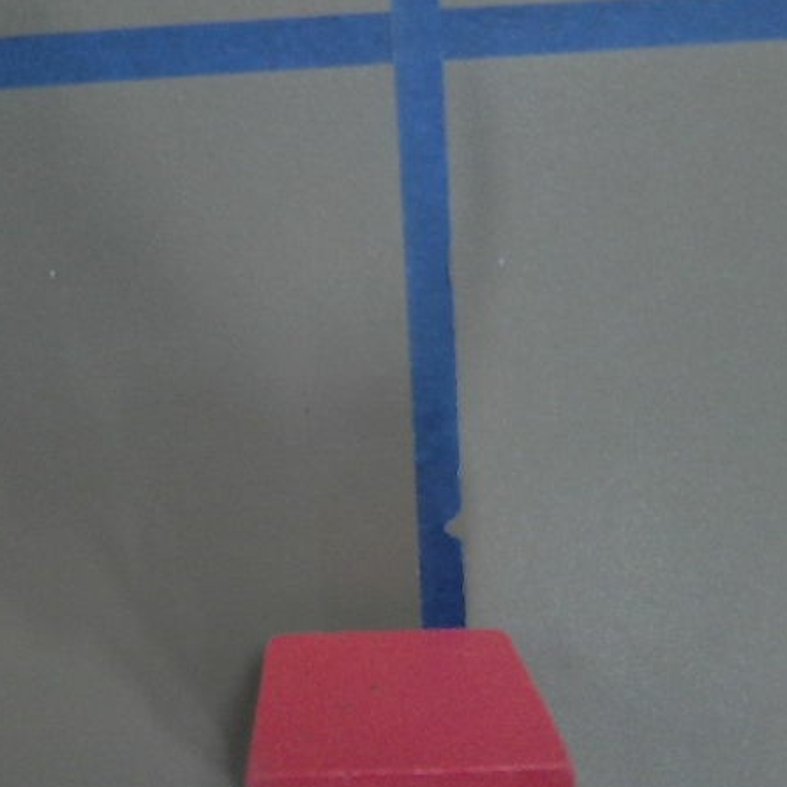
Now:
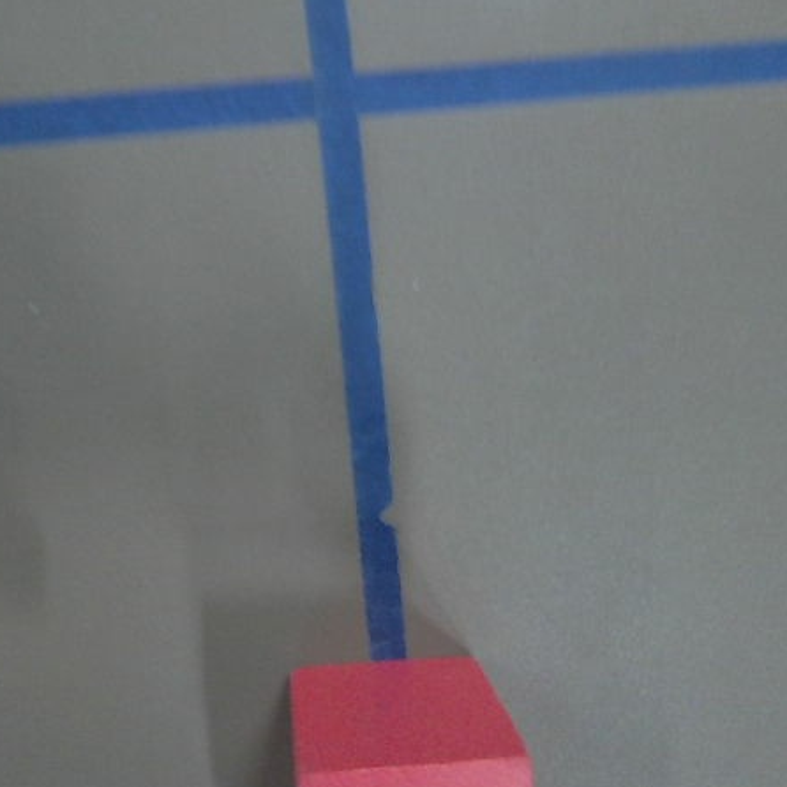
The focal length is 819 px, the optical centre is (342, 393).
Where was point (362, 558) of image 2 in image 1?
[424, 573]
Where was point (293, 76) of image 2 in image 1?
[369, 13]
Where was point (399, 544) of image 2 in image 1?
[467, 559]
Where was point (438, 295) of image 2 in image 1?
[525, 274]
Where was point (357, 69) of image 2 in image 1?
[444, 5]
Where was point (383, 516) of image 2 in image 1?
[449, 526]
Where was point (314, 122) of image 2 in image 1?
[391, 66]
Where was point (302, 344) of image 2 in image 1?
[365, 327]
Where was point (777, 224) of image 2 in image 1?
out of view
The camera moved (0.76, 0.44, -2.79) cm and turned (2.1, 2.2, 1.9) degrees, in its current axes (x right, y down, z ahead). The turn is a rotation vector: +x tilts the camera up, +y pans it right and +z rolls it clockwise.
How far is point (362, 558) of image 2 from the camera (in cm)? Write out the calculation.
Same point in image 1: (424, 573)
Lens distortion: small
Corrected for the turn = (424, 573) rotated by (-2.1, -2.2, -1.9) degrees = (399, 602)
Shift in y = 602 - 558 = 44 px
Pixels from centre = 602 - 393 = 209 px
Depth = (focal length · move down - pixels from centre · move ahead) / shift = (819 · 0.44 - 209 · (-2.79)) / 44 = (360.36 - (-583.11)) / 44 = 943.47 / 44 = 21.4 cm
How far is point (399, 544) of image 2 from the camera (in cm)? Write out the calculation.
Same point in image 1: (467, 559)
Lens distortion: small
Corrected for the turn = (467, 559) rotated by (-2.1, -2.2, -1.9) degrees = (442, 586)
Shift in x = 442 - 399 = 43 px
Pixels from centre = 442 - 342 = 100 px
Depth = (focal length · move right - pixels from centre · move ahead) / shift = (819 · 0.76 - 100 · (-2.79)) / 43 = (622.44 - (-279)) / 43 = 901.44 / 43 = 21.0 cm
